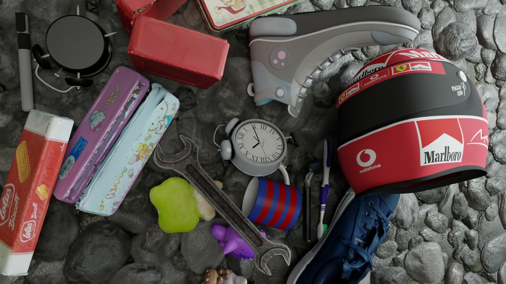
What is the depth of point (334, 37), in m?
0.512
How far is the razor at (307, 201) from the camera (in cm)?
64.8
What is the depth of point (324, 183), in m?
0.650
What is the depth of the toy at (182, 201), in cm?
58.3
